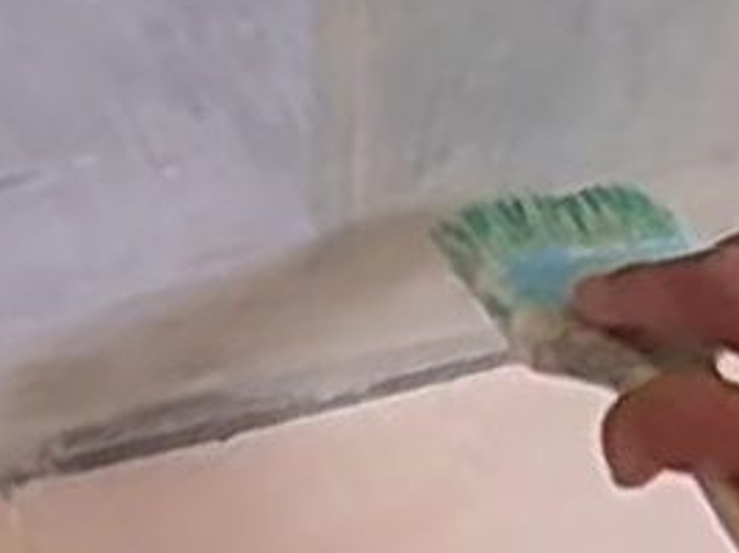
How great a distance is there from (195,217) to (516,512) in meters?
0.159

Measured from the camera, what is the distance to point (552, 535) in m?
0.664

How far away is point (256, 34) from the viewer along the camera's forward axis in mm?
517

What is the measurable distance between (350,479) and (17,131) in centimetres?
19.9

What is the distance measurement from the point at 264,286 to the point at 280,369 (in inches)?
1.83

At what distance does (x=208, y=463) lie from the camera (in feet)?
2.187

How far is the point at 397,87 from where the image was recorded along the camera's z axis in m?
0.555

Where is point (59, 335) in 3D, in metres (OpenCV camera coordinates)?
(-0.093, 0.018, 0.617)

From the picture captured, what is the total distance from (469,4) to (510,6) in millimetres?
13

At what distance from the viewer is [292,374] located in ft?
2.200

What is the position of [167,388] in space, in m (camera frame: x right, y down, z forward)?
(-0.064, 0.036, 0.657)

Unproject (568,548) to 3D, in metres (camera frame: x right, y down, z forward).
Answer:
(0.062, 0.085, 0.662)

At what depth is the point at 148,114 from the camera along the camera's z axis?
53.1 cm

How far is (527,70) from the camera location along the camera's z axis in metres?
0.563

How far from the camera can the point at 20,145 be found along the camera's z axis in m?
0.524

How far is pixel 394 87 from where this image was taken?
55.3 centimetres
